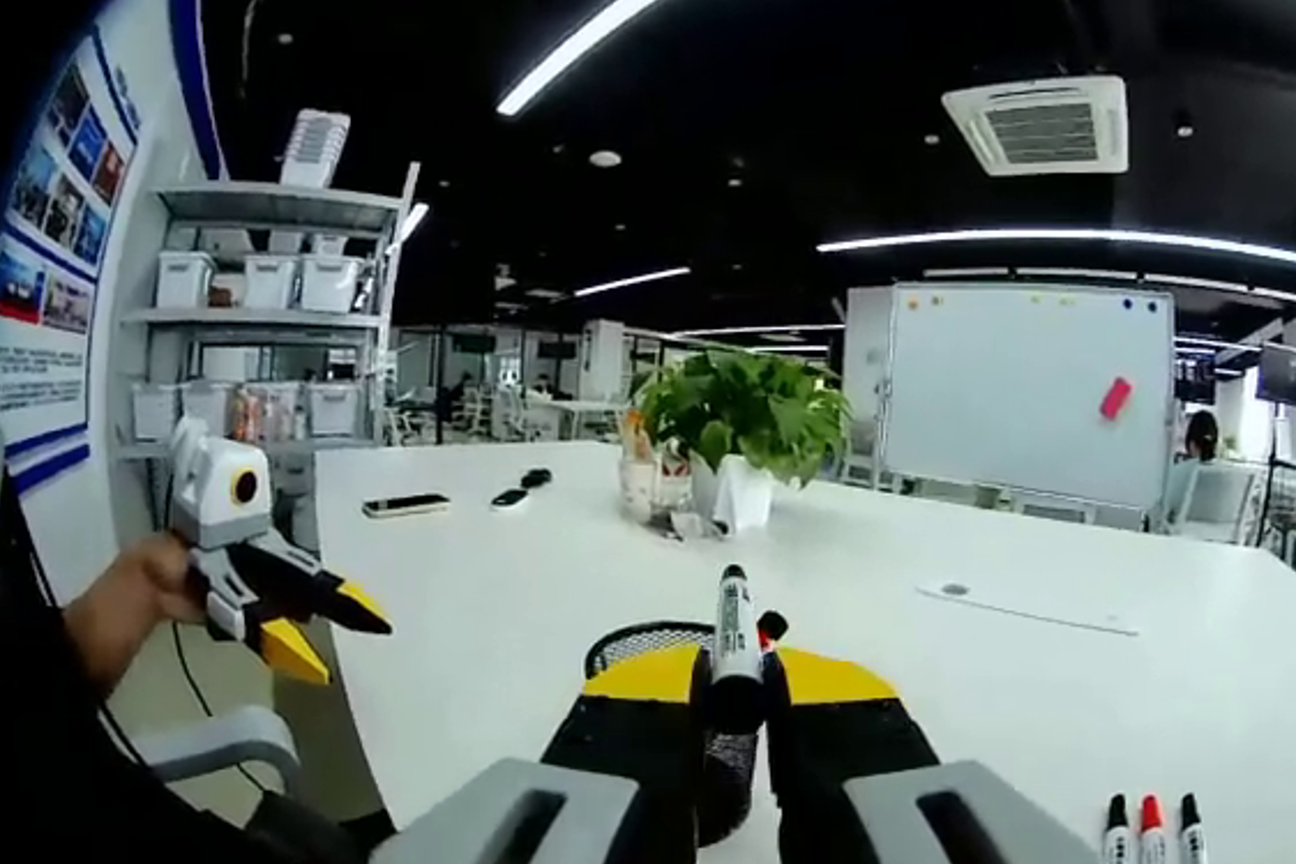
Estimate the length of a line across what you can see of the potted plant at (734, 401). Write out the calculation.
Real size ≈ 25.3 cm
Opposite edges: (701, 355), (791, 480)
Size in pixels = √((791 − 701)² + (480 − 355)²) = 154 px
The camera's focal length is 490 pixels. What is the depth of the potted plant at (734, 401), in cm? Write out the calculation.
Distance from the camera = focal length × real size / size in pixels = 490 × 25.3 / 154 = 80.5 cm
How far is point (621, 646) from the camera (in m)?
0.235
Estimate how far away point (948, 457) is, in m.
1.333
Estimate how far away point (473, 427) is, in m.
5.444
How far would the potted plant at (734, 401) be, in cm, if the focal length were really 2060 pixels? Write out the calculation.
Distance from the camera = focal length × real size / size in pixels = 2060 × 25.3 / 154 = 338.4 cm
